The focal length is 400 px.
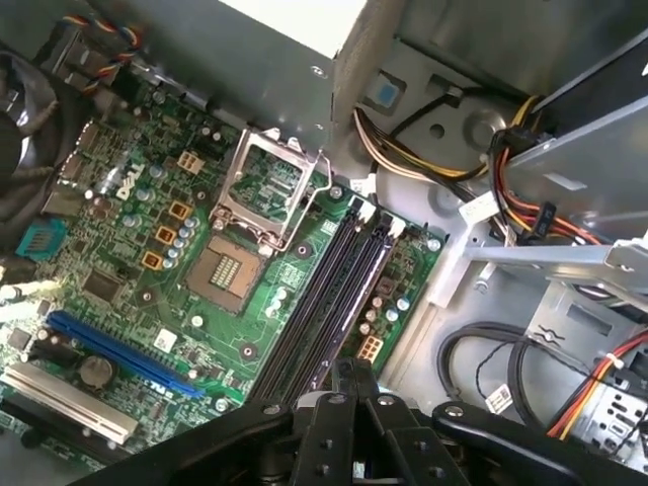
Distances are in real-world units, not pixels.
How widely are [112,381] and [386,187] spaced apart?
0.22m

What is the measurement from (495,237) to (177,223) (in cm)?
21.0

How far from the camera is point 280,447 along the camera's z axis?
0.10 meters

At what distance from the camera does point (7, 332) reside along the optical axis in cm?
26.2

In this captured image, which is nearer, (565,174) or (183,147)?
(565,174)

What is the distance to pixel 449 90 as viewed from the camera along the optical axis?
10.71 inches

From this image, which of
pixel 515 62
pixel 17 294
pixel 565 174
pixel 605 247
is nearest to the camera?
pixel 605 247

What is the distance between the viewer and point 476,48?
0.24 m

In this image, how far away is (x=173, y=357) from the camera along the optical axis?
26.3 cm

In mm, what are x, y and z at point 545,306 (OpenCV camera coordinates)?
(122, 32, 219)

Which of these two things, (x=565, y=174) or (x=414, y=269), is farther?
(x=414, y=269)

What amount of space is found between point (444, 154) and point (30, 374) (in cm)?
30.5

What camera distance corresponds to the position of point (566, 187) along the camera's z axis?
211 millimetres

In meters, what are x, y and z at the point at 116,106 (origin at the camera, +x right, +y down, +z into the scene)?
(-0.132, -0.089, 0.251)

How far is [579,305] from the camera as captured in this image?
21.9cm

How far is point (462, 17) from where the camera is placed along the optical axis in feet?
0.75

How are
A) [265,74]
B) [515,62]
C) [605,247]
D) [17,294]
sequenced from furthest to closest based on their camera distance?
[17,294], [515,62], [265,74], [605,247]

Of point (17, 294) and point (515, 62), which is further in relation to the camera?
point (17, 294)

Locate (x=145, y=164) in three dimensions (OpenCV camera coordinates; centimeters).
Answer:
(-11.8, -5.5, 26.3)

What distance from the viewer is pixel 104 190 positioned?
0.26 m

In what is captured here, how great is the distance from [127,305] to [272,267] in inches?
3.92

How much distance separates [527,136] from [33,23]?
0.24m

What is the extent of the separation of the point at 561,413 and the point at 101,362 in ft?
0.91
